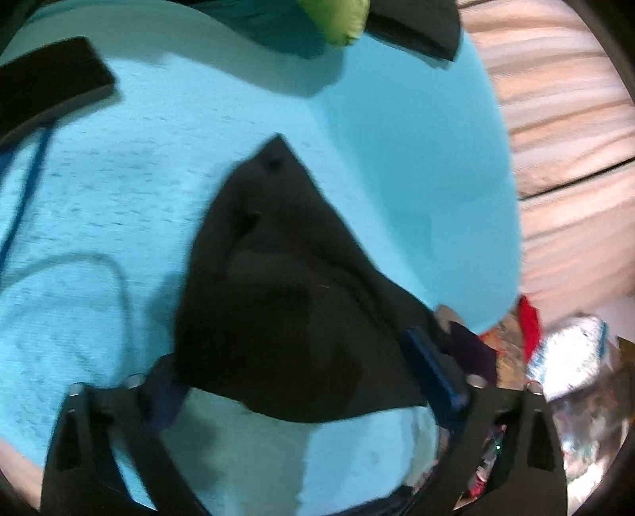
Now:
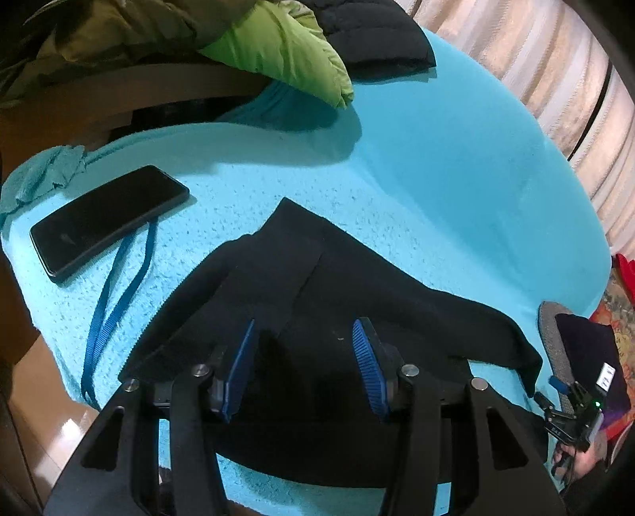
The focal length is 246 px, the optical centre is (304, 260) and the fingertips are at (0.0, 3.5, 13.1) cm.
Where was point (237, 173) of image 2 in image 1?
[188, 73]
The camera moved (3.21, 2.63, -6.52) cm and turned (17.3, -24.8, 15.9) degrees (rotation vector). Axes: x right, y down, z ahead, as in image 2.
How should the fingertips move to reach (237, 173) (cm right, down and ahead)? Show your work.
Match in image 1: (188, 73)
Lens distortion: too large to triangulate
Depth by eye ≈ 29.6 cm
Right of the camera ≈ -8.7 cm
Down from the camera ≈ -11.3 cm
Offset = (right, down, depth) − fingertips = (-8.7, -11.3, 29.6) − (0.0, 3.5, 13.1) = (-8.7, -14.8, 16.5) cm
Between the fingers? no
